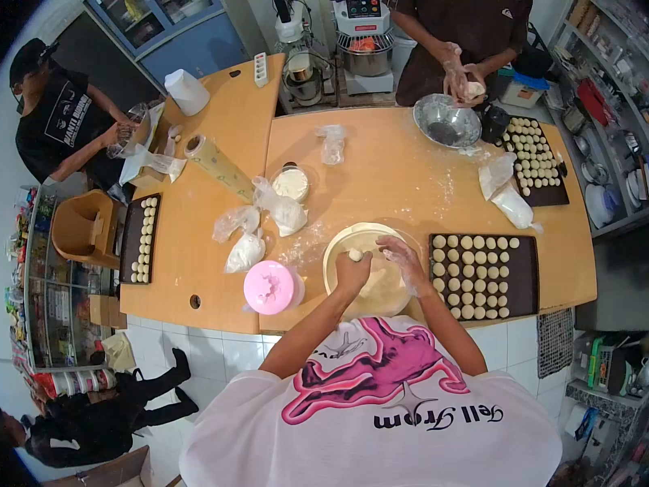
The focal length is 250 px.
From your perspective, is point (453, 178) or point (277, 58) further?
point (277, 58)

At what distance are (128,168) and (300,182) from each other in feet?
2.341

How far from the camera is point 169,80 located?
75.6 cm

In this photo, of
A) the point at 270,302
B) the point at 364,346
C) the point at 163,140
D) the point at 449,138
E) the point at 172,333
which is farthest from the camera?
the point at 172,333

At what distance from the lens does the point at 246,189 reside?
0.673 m

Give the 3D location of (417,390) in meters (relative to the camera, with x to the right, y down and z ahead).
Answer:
(0.100, 0.161, 0.225)

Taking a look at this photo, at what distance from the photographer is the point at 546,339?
3.374 ft

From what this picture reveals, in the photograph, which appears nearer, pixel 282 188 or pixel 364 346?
pixel 364 346

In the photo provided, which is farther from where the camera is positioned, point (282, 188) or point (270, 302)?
point (282, 188)

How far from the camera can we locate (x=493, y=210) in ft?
1.989

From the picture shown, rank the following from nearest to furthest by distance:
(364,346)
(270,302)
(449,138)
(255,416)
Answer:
(255,416), (364,346), (270,302), (449,138)

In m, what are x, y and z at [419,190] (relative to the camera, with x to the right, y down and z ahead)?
(0.272, -0.152, 0.668)

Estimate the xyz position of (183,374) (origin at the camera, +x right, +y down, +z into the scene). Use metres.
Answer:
(-0.971, 0.880, 1.322)

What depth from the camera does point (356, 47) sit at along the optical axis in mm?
1127

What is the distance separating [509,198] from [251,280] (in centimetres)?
74.9

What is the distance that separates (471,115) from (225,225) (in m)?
0.849

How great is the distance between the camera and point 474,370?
33.1 centimetres

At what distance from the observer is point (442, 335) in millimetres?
401

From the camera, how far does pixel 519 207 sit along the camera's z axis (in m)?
0.573

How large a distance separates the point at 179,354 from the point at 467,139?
200.5 cm

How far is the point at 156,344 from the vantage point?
146.8 cm

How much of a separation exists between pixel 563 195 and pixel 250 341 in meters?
1.740

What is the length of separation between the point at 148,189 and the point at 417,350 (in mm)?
1129
